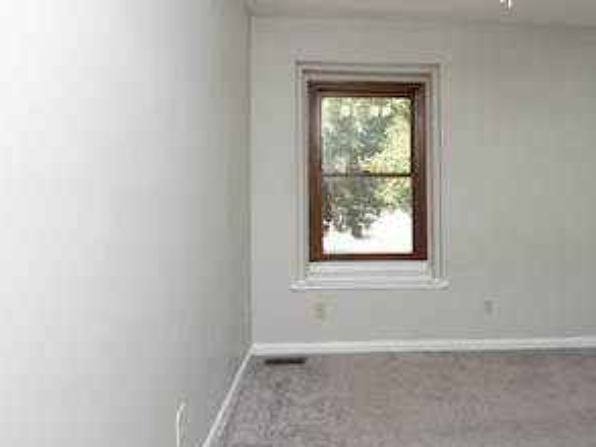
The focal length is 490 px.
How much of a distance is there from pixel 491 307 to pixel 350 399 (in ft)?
4.34

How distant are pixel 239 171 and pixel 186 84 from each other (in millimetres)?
1133

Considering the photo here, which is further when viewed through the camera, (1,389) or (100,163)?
(100,163)

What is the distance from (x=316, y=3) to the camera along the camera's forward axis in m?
2.95

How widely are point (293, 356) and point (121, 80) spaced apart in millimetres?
2502

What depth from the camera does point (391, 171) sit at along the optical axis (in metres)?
3.56

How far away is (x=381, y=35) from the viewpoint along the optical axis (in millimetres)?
3243

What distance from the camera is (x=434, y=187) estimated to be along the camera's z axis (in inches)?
134

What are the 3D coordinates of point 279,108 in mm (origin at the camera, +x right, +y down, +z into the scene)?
(-99, -817, 3344)

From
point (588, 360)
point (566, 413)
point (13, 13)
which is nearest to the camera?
point (13, 13)

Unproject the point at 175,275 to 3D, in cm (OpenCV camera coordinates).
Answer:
(-39, 16, 174)

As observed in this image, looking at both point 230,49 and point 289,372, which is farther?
point 289,372

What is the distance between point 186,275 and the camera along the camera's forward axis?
186 centimetres

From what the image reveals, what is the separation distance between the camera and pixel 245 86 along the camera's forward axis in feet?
10.2

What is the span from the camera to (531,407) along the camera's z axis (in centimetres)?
251

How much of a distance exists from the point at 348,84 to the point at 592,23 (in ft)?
5.89

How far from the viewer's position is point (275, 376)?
308cm

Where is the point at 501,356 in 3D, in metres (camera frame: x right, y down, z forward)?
(1.41, 0.89, 3.27)

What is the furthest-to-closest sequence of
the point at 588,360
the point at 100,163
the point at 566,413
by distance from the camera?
the point at 588,360 > the point at 566,413 > the point at 100,163

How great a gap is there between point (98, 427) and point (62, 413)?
0.60 ft

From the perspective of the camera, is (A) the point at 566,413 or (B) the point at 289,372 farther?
(B) the point at 289,372

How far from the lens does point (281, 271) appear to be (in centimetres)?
345

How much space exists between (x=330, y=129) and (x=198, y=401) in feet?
7.01
